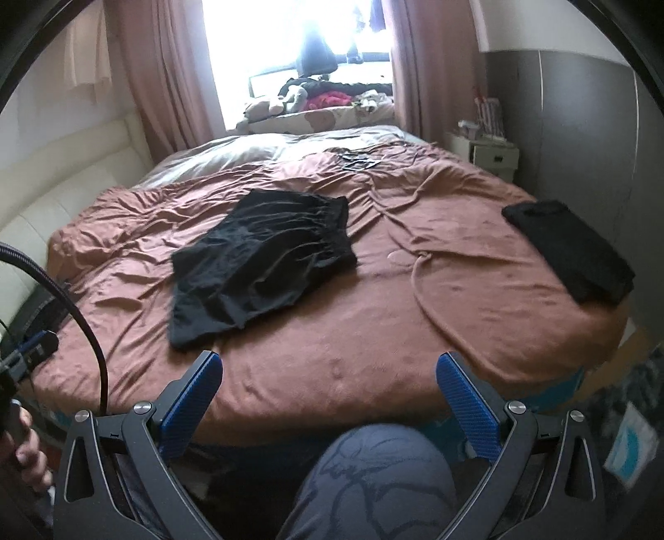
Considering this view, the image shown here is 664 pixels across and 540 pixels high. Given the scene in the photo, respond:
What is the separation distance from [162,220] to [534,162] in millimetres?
1927

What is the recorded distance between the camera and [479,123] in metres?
1.212

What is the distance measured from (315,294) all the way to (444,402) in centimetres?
22.0

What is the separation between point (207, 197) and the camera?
79.6 centimetres

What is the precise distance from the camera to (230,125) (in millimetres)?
1545

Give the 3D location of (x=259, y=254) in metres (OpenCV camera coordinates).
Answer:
(-0.108, -0.037, 0.399)

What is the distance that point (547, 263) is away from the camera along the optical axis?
12.94 inches

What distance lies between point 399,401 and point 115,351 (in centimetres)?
43.5

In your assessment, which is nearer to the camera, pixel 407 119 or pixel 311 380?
pixel 311 380

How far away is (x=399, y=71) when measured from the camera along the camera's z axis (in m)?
1.187

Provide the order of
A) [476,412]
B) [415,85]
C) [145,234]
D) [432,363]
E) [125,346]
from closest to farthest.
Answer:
[476,412], [432,363], [125,346], [145,234], [415,85]

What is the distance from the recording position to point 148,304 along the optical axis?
0.398m

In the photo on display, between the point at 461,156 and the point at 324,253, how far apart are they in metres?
1.403

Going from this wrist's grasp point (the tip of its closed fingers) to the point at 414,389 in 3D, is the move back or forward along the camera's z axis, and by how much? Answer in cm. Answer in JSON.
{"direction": "forward", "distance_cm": 10.0}

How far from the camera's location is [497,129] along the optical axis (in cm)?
120.4

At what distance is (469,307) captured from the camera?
29.6cm

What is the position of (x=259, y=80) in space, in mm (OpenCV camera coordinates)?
(-673, -1960, 1929)

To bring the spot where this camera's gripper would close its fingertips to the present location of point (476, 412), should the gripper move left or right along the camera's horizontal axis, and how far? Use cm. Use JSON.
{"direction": "right", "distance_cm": 5.3}

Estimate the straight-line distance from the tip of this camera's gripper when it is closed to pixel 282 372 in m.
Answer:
0.160

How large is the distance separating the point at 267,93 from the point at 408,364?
268.9cm

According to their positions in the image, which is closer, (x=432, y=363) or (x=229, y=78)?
(x=432, y=363)

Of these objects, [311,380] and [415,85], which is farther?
[415,85]

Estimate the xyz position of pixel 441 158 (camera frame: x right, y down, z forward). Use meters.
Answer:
(0.407, -0.429, 0.786)

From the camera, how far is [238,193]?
750 mm

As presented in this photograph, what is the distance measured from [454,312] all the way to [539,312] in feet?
0.452

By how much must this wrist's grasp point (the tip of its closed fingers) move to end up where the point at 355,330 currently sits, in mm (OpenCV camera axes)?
(31, 25, 170)

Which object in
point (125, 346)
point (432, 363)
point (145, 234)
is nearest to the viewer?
point (432, 363)
